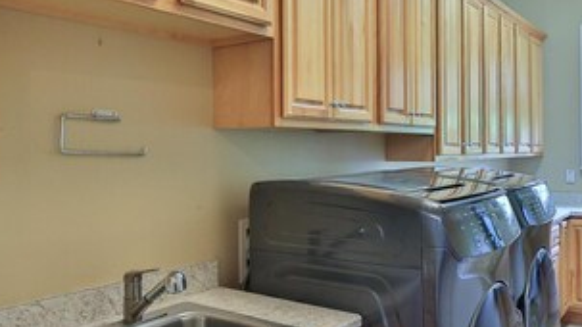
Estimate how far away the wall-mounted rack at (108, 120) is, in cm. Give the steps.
Edge pixels: (57, 146), (146, 146)
Physical span ~ 25.9 cm
Apparent span = 146 - 57 = 89 px
Focal length ~ 550 px
Depth = focal length * physical span / apparent span = 550 * 25.9 / 89 = 160.1 cm
